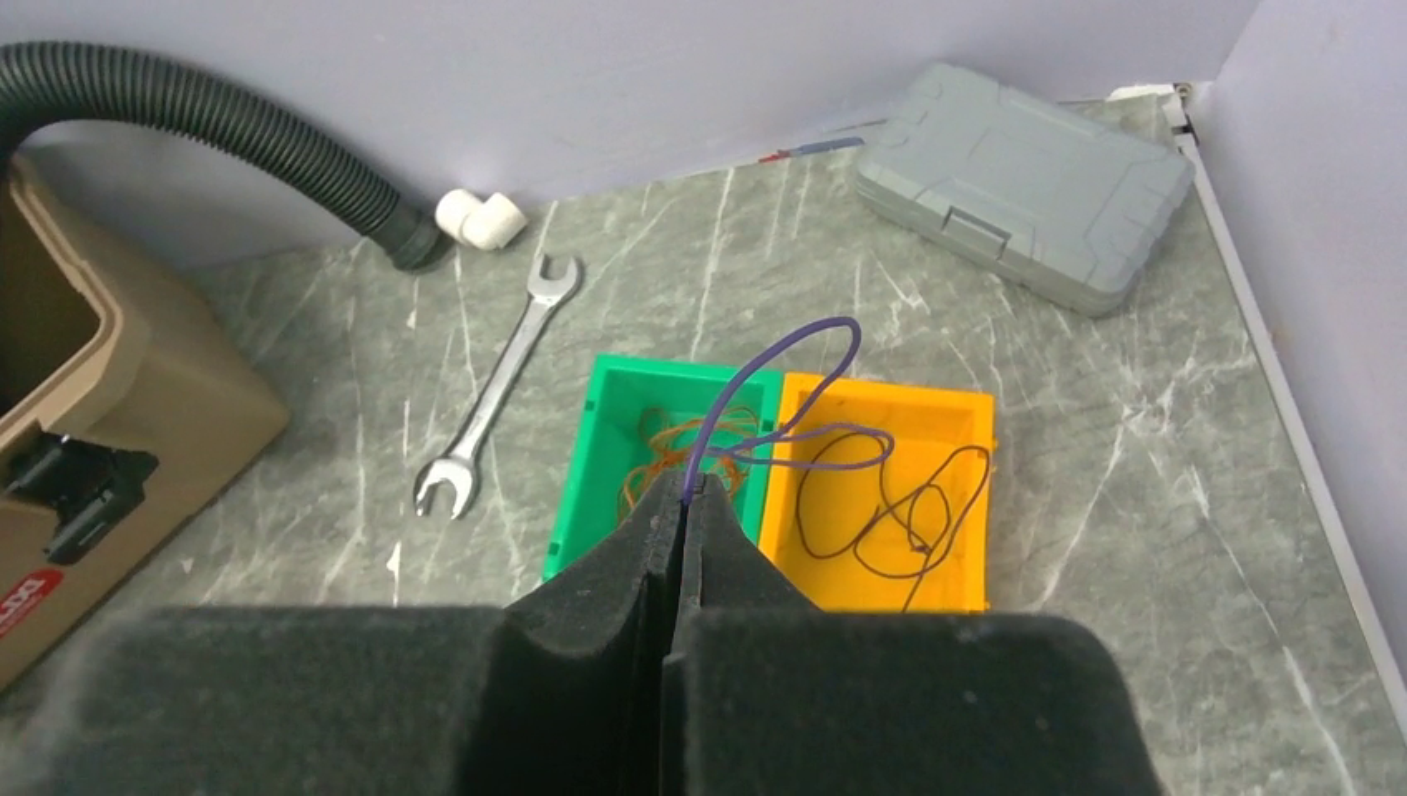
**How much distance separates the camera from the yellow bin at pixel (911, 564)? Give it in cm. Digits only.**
45.3

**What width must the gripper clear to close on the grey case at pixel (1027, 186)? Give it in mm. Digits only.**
119

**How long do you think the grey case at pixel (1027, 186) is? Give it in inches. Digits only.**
7.6

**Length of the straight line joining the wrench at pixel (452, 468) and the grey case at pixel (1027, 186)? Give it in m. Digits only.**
0.449

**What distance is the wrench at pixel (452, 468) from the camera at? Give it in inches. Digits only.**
20.8

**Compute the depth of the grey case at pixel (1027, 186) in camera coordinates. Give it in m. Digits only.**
0.477

